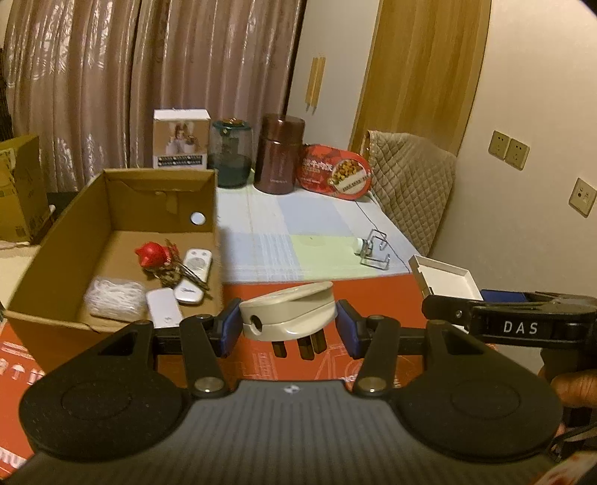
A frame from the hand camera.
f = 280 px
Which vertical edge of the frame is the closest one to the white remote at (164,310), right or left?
left
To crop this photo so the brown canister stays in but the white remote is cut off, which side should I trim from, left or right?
left
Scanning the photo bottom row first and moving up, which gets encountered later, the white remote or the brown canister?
the brown canister
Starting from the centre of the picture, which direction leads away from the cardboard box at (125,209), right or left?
right
